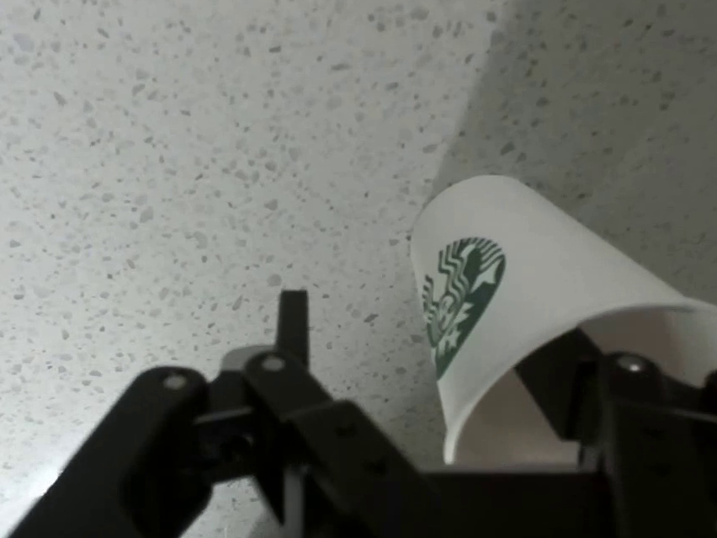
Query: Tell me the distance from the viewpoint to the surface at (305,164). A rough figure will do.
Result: 22 centimeters
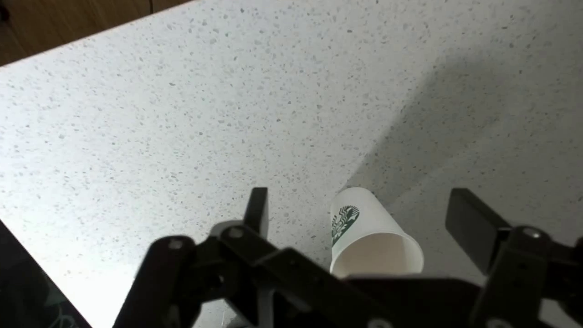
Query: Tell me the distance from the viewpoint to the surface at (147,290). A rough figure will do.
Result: 9 centimeters
